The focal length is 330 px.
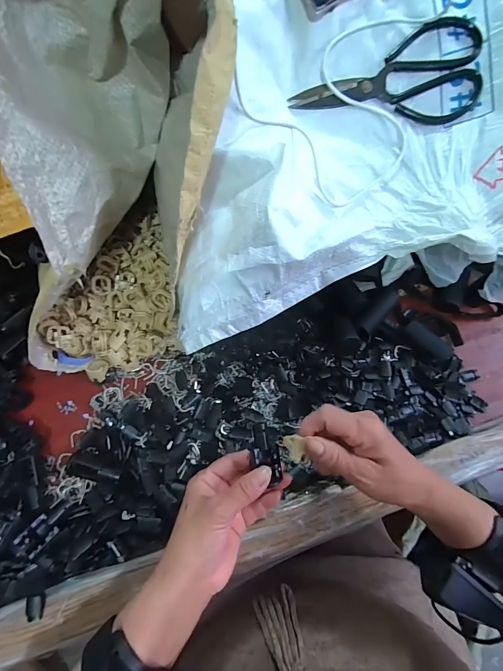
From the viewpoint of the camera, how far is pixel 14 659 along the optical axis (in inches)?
11.12

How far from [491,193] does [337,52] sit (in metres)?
0.232

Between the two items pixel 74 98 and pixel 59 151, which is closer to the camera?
pixel 59 151

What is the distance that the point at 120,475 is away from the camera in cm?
34.3

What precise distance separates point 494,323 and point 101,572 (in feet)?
1.856

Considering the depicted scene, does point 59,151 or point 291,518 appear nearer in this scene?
point 59,151

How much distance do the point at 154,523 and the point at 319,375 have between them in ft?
0.772

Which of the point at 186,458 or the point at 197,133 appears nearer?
the point at 197,133

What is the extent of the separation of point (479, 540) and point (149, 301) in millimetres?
386

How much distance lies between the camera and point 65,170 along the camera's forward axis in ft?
0.920

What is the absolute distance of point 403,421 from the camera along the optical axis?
0.382m

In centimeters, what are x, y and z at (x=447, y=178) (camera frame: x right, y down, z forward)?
(21.6, -17.3, 36.0)

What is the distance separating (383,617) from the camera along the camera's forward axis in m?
0.330

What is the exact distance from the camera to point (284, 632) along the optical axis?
30.9 cm

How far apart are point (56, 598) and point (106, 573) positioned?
45mm

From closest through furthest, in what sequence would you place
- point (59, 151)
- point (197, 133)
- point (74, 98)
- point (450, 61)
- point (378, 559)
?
point (197, 133), point (59, 151), point (74, 98), point (450, 61), point (378, 559)

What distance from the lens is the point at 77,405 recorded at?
1.254 feet

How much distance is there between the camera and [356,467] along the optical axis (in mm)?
254

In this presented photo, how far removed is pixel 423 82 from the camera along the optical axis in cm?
36.4

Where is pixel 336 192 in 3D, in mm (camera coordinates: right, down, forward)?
(94, -159, 363)

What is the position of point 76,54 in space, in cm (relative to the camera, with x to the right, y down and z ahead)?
(-15.5, -24.9, 29.0)

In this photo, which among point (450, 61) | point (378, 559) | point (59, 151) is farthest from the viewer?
point (378, 559)

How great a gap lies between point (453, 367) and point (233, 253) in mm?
318
